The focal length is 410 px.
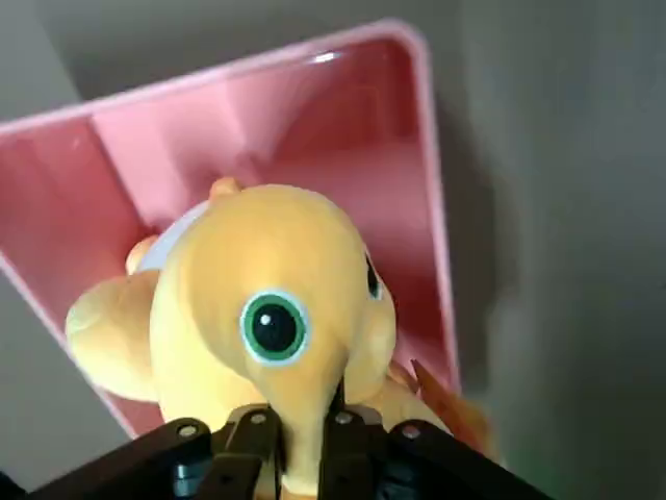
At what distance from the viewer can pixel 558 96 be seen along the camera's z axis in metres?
0.224

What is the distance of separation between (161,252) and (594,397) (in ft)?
1.145

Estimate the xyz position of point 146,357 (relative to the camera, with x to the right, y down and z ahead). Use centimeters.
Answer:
(-8.6, 4.7, 18.4)

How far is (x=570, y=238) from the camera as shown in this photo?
0.265 m

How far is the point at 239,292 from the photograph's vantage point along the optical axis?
0.116 metres

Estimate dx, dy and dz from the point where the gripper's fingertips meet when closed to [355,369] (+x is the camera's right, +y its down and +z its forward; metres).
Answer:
(0.015, -0.015, -0.028)

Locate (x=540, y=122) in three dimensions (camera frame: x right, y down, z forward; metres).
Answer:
(0.119, -0.077, 0.232)

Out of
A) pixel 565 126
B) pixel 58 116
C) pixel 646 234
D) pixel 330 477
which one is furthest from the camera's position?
pixel 646 234

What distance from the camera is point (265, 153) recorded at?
0.879 ft

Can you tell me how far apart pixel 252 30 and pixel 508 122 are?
15.9 cm

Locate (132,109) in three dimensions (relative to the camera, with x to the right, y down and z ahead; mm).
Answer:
(-135, -98, 268)

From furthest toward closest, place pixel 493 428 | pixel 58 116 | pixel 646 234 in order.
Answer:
pixel 493 428, pixel 646 234, pixel 58 116

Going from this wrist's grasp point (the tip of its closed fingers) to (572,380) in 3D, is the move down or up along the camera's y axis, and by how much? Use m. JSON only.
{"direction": "down", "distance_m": 0.051}

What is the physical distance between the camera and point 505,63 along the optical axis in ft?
0.723

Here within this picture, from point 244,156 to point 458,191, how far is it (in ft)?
0.471

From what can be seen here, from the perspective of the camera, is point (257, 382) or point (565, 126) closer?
point (257, 382)

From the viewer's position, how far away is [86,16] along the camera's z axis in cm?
24.6

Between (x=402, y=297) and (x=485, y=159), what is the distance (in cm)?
11.8

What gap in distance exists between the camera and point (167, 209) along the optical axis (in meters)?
0.306

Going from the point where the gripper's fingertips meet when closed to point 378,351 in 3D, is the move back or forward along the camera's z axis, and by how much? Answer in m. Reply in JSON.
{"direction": "back", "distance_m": 0.023}

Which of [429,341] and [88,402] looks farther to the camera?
[88,402]

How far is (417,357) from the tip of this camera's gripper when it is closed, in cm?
20.2

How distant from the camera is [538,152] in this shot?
0.241 meters

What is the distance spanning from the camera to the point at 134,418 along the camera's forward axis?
0.300 metres

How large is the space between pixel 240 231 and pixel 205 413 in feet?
0.191

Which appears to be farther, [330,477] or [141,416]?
[141,416]

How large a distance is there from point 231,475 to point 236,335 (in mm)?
42
